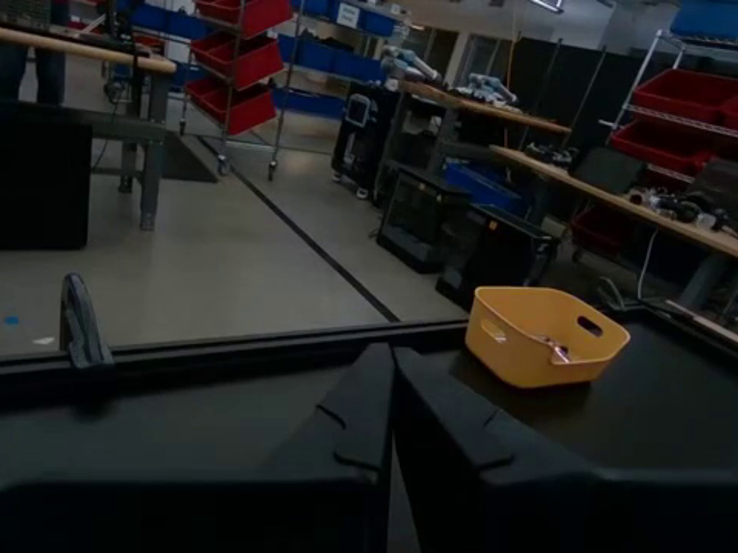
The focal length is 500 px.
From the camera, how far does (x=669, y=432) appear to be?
0.485 metres

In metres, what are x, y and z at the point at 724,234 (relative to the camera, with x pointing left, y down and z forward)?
(-1.660, -0.197, 2.405)

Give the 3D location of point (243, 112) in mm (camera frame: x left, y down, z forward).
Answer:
(868, -1129, 3398)

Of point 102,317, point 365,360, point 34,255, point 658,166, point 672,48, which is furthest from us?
point 672,48

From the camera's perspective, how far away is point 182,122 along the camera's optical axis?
14.526 ft

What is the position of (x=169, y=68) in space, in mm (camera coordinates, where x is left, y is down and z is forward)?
(866, -905, 2116)

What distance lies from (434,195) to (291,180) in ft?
5.136

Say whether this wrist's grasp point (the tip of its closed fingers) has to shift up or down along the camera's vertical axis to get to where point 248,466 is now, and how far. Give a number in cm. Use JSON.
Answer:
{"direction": "down", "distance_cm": 9.8}

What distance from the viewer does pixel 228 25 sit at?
299.4cm

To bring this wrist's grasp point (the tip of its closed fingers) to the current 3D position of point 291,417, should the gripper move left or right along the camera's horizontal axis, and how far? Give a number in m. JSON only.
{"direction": "left", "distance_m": 0.060}

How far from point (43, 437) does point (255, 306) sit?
1.831m

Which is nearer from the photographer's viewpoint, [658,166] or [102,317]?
[102,317]

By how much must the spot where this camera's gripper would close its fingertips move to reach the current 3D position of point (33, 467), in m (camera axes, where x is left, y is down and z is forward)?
(0.187, 0.084, 0.149)

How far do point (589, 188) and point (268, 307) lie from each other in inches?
70.28

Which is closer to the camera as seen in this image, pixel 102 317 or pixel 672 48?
pixel 102 317

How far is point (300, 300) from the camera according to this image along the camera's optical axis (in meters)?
2.250

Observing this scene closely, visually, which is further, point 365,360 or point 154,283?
point 154,283

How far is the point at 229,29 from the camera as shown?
9.972ft

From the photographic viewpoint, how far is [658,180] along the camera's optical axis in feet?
9.823

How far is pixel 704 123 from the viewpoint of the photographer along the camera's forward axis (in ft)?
9.841

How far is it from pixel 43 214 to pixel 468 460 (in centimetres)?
241.0

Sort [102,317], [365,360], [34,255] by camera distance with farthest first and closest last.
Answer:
[34,255], [102,317], [365,360]

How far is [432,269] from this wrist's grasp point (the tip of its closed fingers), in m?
2.894

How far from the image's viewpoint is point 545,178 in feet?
10.106

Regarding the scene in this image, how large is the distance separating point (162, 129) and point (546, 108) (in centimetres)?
278.1

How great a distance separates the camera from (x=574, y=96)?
11.809ft

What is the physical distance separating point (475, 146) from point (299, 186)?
139.3cm
